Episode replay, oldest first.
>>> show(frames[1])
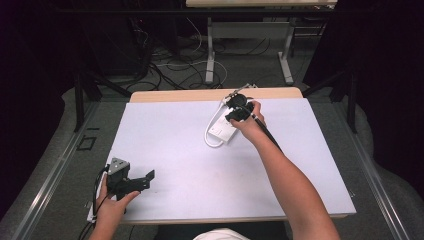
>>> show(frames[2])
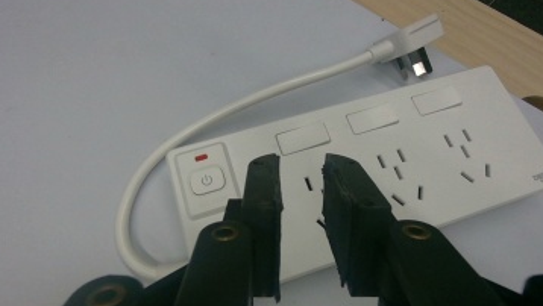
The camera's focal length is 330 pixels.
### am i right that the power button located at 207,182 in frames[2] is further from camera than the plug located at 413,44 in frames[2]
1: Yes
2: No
2: No

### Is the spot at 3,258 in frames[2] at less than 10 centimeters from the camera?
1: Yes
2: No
2: No

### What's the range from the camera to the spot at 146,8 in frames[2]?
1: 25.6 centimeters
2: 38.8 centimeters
1: 25.6 centimeters

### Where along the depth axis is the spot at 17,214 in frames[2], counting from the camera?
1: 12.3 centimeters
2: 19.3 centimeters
2: 19.3 centimeters

